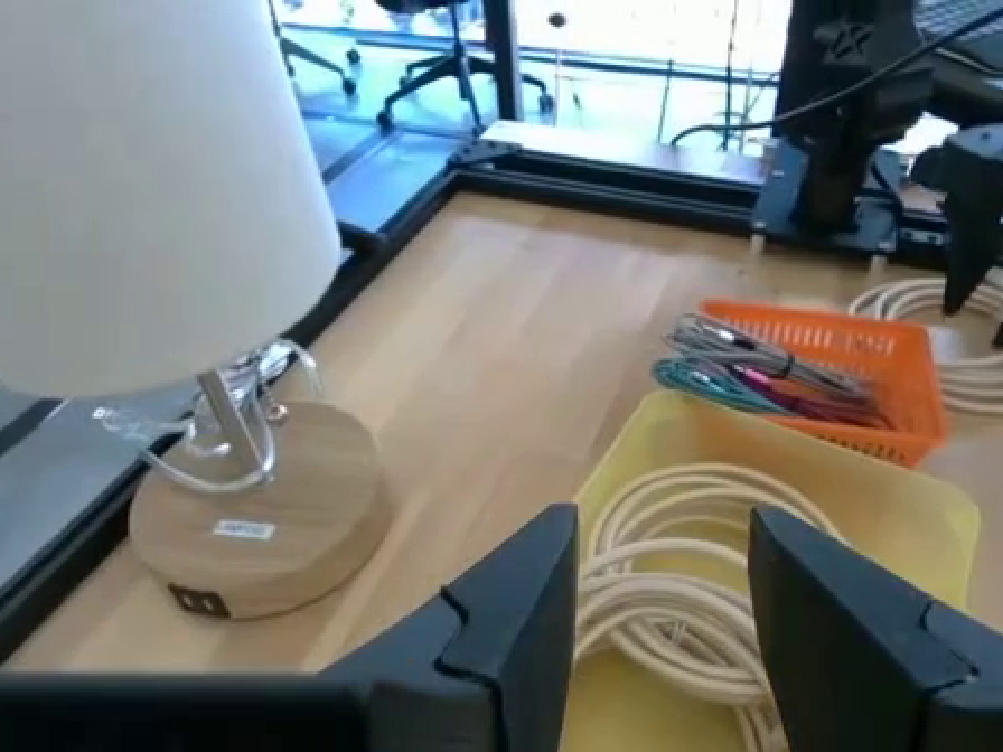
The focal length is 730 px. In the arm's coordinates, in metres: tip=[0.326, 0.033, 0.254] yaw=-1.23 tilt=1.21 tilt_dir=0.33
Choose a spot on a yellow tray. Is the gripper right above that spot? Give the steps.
Yellow tray: at (856, 497)
Spot straight below the gripper: below the image
Error right in the image ≈ 0.138 m
Error up in the image ≈ 0.198 m
Image right, in the arm's axes = (cos(yaw), sin(yaw)) = (cos(-1.23), sin(-1.23)) = (0.334, -0.942)
Image up, in the arm's axes = (-sin(yaw), cos(yaw)) = (0.942, 0.334)
Move = error right × image right + error up × image up = 0.138 × (0.334, -0.942) + 0.198 × (0.942, 0.334) = (0.233, -0.064) m
Goal = tip + move = (0.326, 0.033) + (0.233, -0.064) = (0.559, -0.031) m
Length of the move = √(0.233² + (-0.064)²) = 0.242 m
Lined up (within 0.02 m)? 0.242 ≥ 0.02, so no
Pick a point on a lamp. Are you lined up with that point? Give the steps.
Lamp: at (83, 180)
Spot straight below the gripper: below the image
Error right in the image ≈ -0.170 m
Error up in the image ≈ 0.146 m
Image right, in the arm's axes = (cos(yaw), sin(yaw)) = (cos(-1.23), sin(-1.23)) = (0.334, -0.942)
Image up, in the arm's axes = (-sin(yaw), cos(yaw)) = (0.942, 0.334)
Move = error right × image right + error up × image up = -0.170 × (0.334, -0.942) + 0.146 × (0.942, 0.334) = (0.081, 0.209) m
Goal = tip + move = (0.326, 0.033) + (0.081, 0.209) = (0.407, 0.242) m
Length of the move = √(0.081² + 0.209²) = 0.224 m
Lined up (within 0.02 m)? 0.224 ≥ 0.02, so no
